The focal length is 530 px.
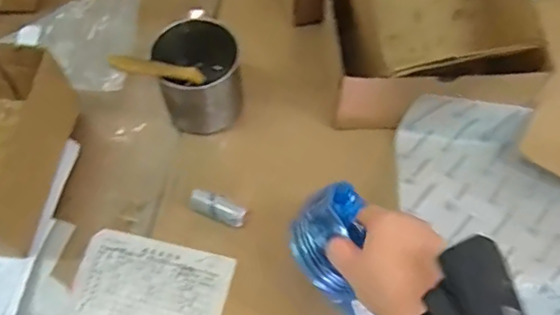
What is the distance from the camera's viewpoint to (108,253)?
0.511 meters

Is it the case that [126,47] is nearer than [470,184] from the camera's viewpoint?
No

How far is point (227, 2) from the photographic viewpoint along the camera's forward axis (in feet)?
2.244

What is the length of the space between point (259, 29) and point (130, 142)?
0.215 m

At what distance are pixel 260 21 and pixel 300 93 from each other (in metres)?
0.118

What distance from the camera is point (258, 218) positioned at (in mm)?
544

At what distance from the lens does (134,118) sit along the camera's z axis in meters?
0.587

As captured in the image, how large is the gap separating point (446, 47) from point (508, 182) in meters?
0.158

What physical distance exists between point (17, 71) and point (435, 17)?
0.448 metres

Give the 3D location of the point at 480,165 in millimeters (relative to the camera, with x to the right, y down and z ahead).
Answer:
(204, 10, 557)

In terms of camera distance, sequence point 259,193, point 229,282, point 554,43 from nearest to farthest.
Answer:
point 229,282, point 259,193, point 554,43

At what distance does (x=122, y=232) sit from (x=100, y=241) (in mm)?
23

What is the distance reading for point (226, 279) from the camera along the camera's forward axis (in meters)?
0.500

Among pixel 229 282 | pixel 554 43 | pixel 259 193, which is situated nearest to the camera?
pixel 229 282

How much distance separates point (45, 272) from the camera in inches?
19.69

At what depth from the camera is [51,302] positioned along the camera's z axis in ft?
1.589

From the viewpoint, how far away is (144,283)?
0.497 m

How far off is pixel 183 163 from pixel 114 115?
10.4 centimetres

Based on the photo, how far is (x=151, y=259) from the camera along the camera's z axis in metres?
0.510

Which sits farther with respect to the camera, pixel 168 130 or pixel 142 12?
pixel 142 12

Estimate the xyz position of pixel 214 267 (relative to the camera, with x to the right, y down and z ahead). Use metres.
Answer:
(-0.065, 0.108, 0.504)

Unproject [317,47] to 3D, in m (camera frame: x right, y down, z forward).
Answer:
(0.043, -0.129, 0.643)

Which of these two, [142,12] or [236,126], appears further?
[142,12]
